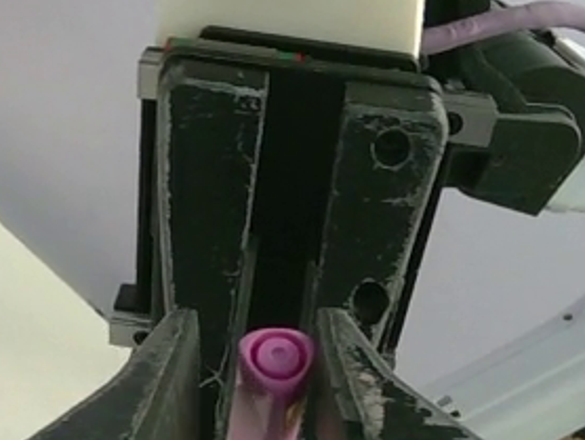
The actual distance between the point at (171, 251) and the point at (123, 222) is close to 0.58 m.
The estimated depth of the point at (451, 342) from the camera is 0.83 m.
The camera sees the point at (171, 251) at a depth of 0.17 m.
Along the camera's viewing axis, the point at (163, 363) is 0.11 m out.
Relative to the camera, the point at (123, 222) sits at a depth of 0.74 m.
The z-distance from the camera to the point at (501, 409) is 0.45 m.
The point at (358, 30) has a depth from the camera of 0.18 m.
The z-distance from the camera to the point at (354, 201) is 0.17 m.
